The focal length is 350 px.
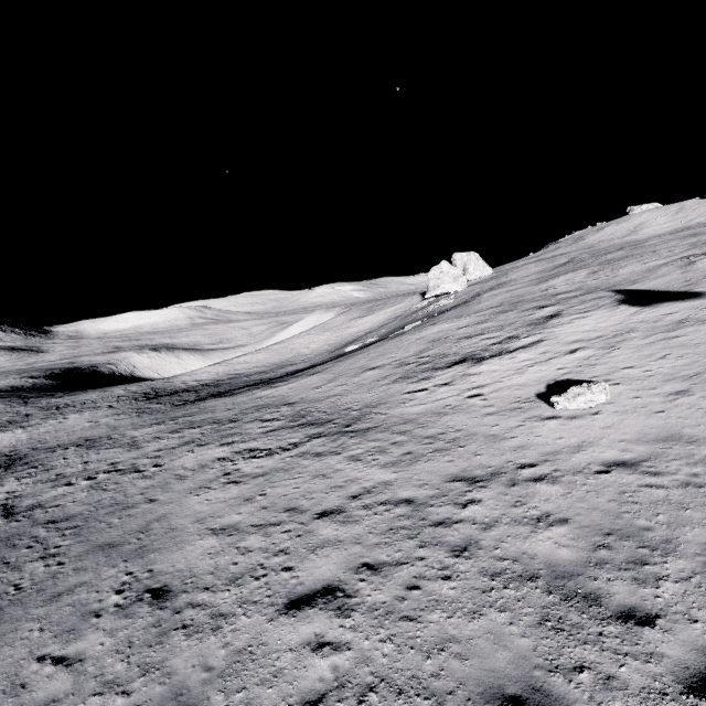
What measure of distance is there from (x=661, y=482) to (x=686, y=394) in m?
4.88

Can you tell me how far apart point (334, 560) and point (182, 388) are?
5065cm

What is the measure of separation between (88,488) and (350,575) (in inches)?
662

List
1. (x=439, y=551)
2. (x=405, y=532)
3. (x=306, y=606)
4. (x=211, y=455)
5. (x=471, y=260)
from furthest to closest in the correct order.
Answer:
1. (x=471, y=260)
2. (x=211, y=455)
3. (x=405, y=532)
4. (x=439, y=551)
5. (x=306, y=606)

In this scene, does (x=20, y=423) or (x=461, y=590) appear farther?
(x=20, y=423)

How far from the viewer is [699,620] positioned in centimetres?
571

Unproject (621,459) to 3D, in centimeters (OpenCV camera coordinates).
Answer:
(743, 294, 977)

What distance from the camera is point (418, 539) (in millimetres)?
9023

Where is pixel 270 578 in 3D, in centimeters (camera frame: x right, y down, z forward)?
(-210, 578, 904)

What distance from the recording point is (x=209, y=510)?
43.3 feet

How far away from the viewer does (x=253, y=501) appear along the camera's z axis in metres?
13.0

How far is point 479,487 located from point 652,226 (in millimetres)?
97674

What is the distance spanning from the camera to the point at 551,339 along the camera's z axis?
20.0m

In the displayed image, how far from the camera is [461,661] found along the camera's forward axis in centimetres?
604

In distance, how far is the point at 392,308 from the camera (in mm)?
73500

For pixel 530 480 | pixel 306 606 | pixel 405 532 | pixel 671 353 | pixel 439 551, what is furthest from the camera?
pixel 671 353

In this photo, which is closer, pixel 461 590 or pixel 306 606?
pixel 461 590

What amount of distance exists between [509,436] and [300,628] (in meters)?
8.82

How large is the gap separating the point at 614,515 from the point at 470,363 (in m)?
13.0

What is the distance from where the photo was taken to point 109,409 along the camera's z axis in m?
44.2

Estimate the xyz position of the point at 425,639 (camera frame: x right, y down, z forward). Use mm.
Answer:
(1342, 5319, 6559)

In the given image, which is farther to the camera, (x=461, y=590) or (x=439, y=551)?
(x=439, y=551)

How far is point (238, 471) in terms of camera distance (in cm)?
1588
